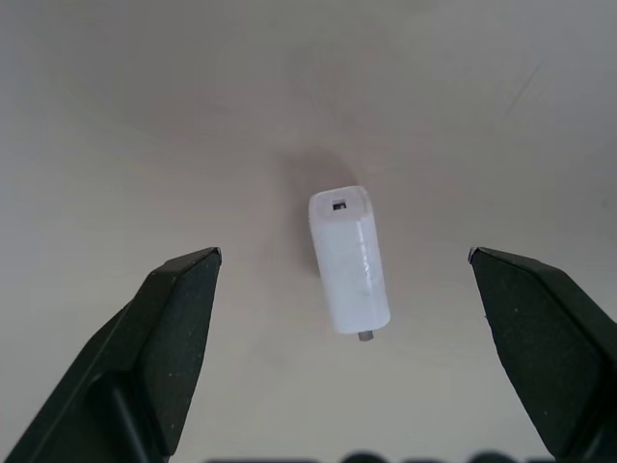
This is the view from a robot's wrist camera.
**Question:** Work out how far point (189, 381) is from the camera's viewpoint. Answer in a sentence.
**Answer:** It's about 77 mm away.

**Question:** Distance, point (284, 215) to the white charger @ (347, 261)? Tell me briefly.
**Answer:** Around 33 mm, point to point.

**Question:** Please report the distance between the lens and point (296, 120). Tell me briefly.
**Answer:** Close to 139 mm.

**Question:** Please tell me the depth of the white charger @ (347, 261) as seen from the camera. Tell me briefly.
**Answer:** Estimated at 136 mm.

